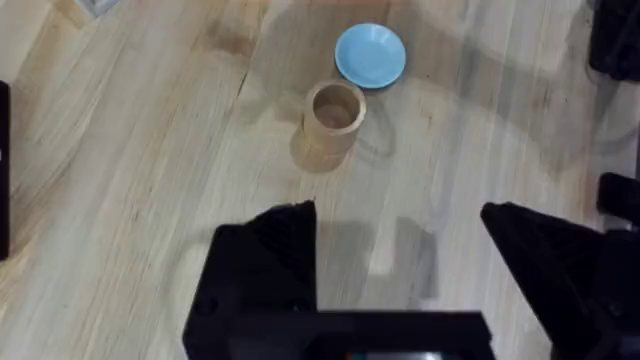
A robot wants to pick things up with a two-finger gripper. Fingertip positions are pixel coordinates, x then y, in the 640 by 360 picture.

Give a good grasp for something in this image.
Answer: [[294, 108], [369, 129]]

